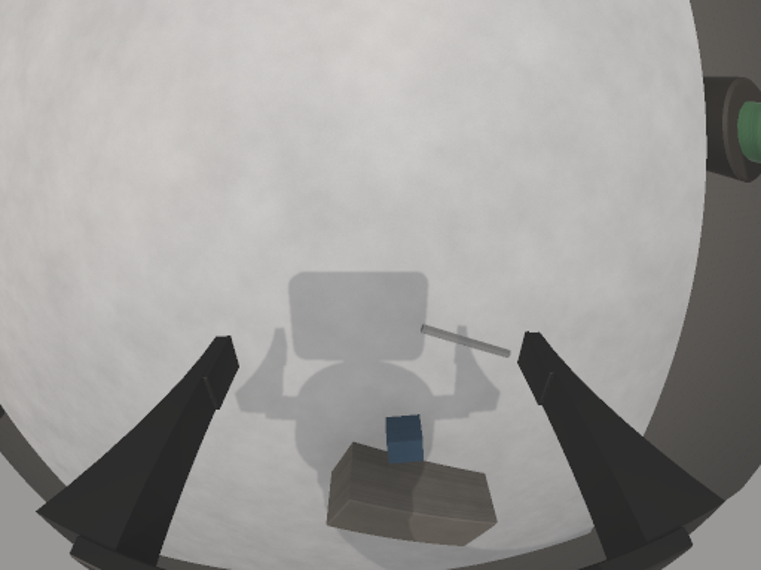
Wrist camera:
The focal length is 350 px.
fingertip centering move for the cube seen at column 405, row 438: Right by 1 in / down by 6 in.
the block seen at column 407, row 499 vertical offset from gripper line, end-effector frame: Down by 8 in.
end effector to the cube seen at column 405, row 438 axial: 3 in.
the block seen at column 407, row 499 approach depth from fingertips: 2 in.
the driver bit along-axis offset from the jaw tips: 4 in.
